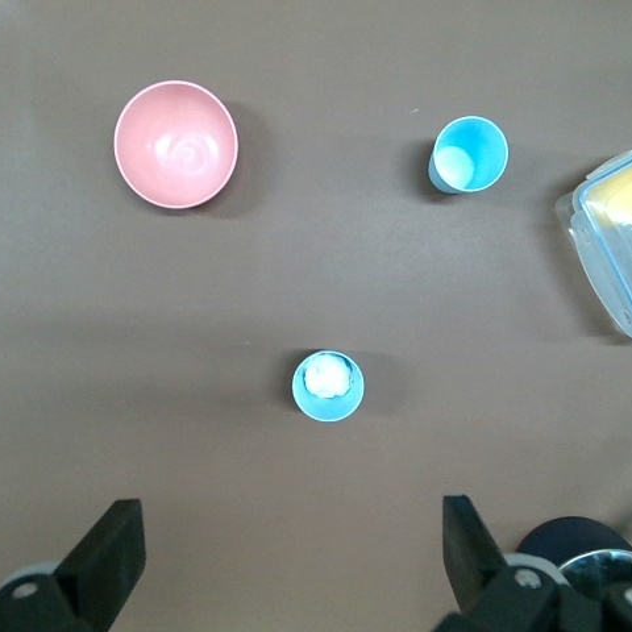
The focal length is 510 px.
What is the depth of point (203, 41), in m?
0.584
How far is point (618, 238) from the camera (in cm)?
55.5
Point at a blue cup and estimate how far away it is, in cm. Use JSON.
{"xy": [470, 154], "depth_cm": 58.8}
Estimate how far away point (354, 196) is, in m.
0.603
